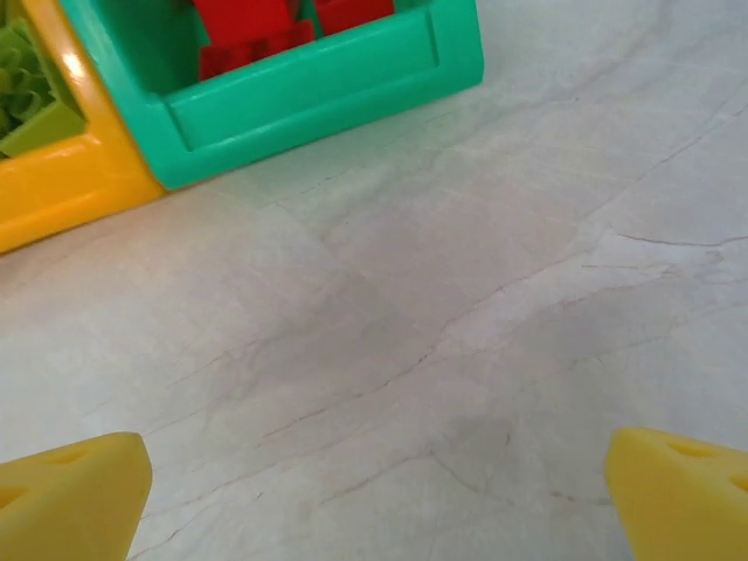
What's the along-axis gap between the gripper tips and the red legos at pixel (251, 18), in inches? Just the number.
5.1

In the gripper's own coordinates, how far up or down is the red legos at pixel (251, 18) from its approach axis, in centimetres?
8.6 up

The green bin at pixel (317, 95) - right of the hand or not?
No.

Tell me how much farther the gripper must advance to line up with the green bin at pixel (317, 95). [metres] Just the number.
0.098

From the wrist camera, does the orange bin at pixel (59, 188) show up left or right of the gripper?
left

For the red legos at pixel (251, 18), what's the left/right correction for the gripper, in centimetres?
4.6 to the left

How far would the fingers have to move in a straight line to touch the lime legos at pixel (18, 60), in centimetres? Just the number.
22.7

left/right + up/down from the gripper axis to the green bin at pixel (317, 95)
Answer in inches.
0.8 to the left; 2.4 up

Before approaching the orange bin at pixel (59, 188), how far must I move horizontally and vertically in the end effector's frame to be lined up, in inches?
4.4 to the left; 1.2 up

